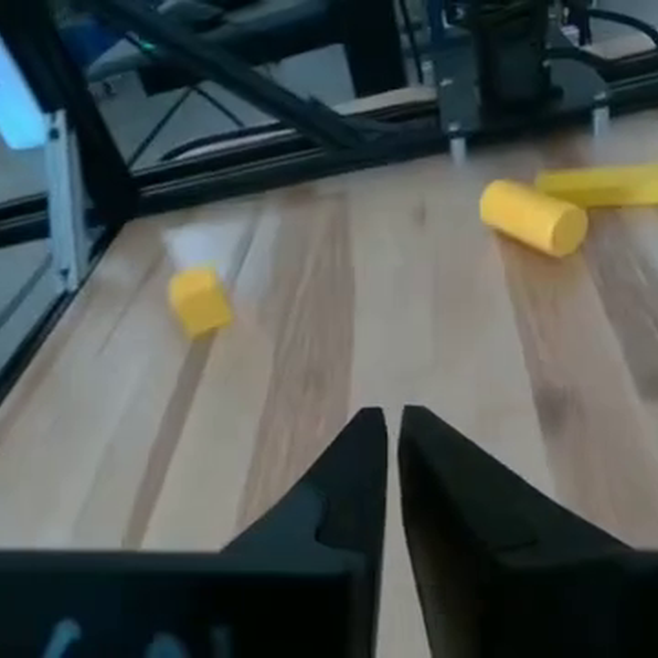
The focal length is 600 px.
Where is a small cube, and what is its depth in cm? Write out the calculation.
Location: (201, 300)
Endpoints: (186, 270), (210, 331)
Span in the image = √((210 - 186)² + (331 - 270)²) = 66 px
Actual span ≈ 4.3 cm
Depth = focal length · actual span / span in the image = 600 · 4.3 / 66 = 39.1 cm
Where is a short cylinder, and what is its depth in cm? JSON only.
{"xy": [532, 216], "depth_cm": 34.5}
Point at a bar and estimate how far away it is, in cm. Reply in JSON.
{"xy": [604, 183], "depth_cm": 36.4}
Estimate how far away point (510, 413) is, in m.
0.27
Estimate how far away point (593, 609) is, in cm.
4.1
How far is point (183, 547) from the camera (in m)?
0.26
